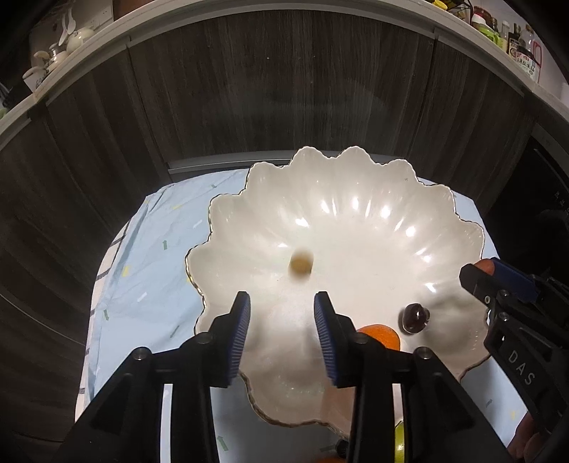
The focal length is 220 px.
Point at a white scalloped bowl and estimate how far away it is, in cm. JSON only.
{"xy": [355, 185], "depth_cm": 24.7}
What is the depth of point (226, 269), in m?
0.184
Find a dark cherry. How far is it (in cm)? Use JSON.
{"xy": [414, 317], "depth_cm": 16.0}
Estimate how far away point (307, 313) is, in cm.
19.3
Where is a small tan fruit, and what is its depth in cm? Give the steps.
Pixel: (301, 263)
Opposite edges: (289, 264), (312, 264)
Size in pixels = 312 - 289 = 23 px
Physical size ≈ 2.4 cm
Distance = focal length · physical size / size in pixels = 220 · 2.4 / 23 = 23.0 cm
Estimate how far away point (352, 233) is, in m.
0.246
